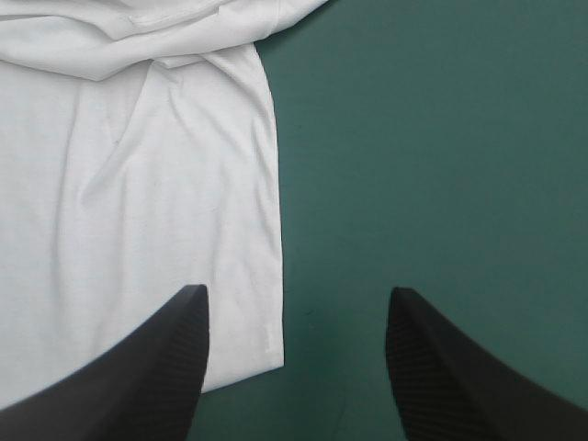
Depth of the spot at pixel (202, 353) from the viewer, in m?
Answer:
roughly 0.114 meters
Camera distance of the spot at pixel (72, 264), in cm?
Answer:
roughly 36.2 centimeters
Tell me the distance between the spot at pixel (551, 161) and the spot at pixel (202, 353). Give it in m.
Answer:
roughly 0.359 meters
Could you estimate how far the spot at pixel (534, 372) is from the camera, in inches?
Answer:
roughly 13.2 inches
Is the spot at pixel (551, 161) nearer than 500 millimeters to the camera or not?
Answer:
yep
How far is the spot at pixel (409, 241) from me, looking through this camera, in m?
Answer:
roughly 0.365 meters
